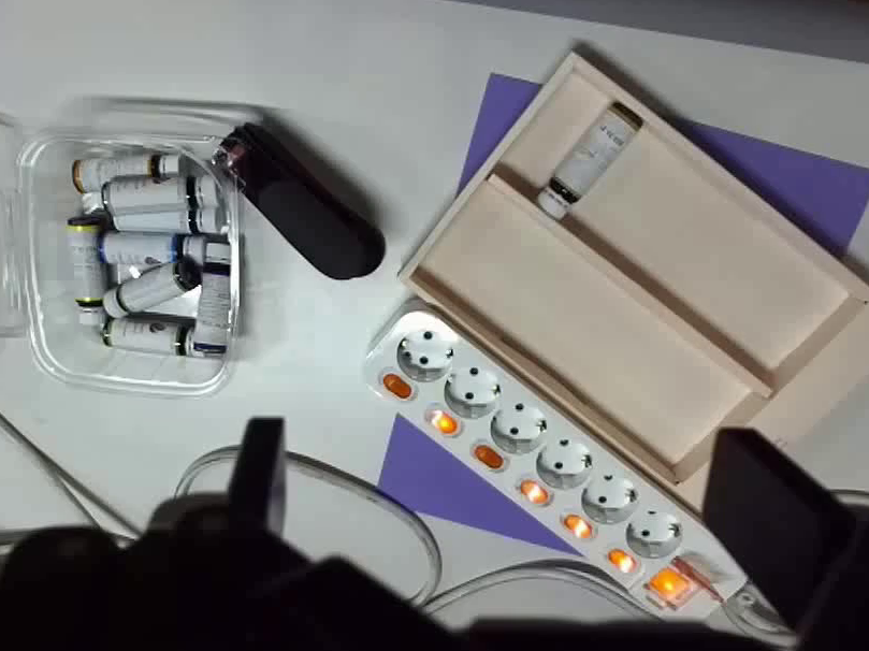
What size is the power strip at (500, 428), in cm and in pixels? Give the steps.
Real size ≈ 31.0 cm
Edges: (381, 334), (721, 602)
Size in pixels = sqrt((721 - 381)^2 + (602 - 334)^2) = 433 px
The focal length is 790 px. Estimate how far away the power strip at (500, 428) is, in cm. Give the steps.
Depth = focal length * real size / size in pixels = 790 * 31.0 / 433 = 56.6 cm
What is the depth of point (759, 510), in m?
0.141
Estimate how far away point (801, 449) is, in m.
0.569
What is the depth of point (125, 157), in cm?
55.3
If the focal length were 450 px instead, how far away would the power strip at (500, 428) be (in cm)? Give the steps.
Depth = focal length * real size / size in pixels = 450 * 31.0 / 433 = 32.2 cm
